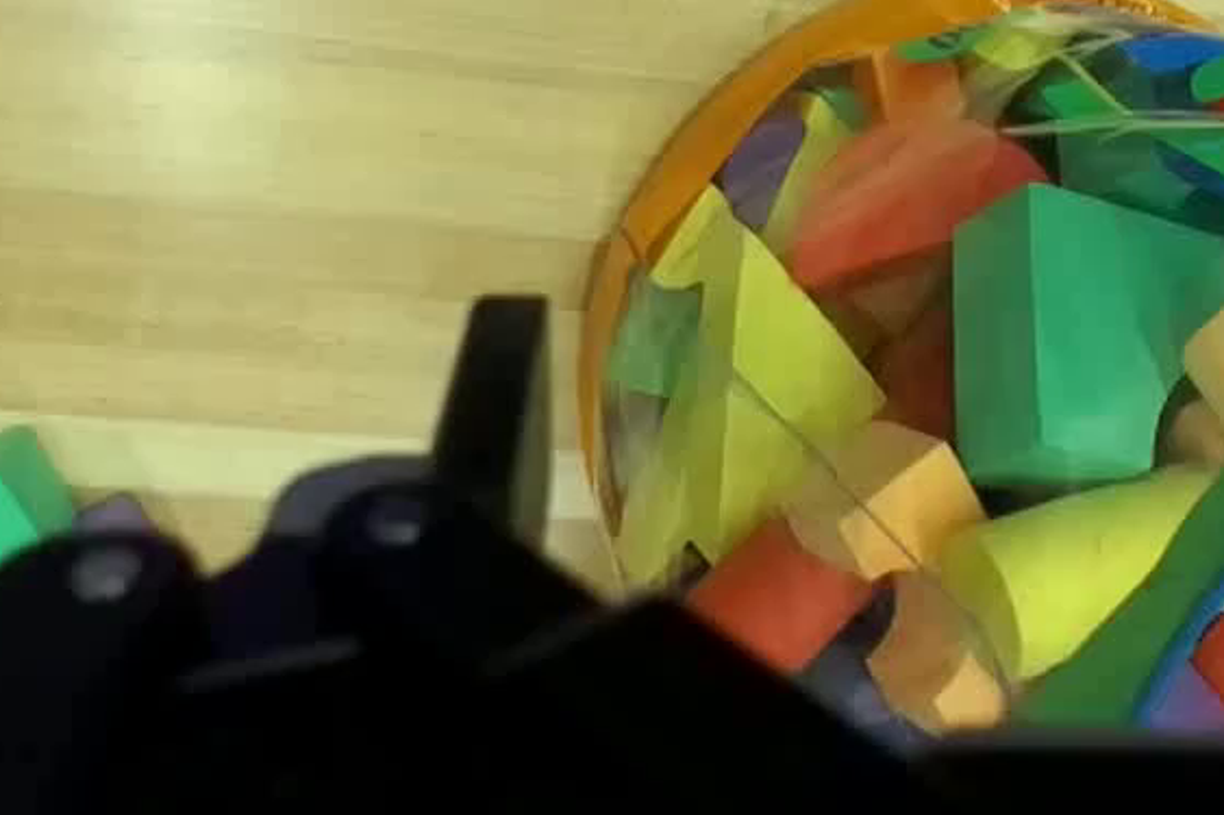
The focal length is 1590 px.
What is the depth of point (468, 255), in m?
0.551
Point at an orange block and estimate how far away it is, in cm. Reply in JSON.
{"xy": [779, 598], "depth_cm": 44.3}
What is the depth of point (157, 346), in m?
0.541
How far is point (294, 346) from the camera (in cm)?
54.9
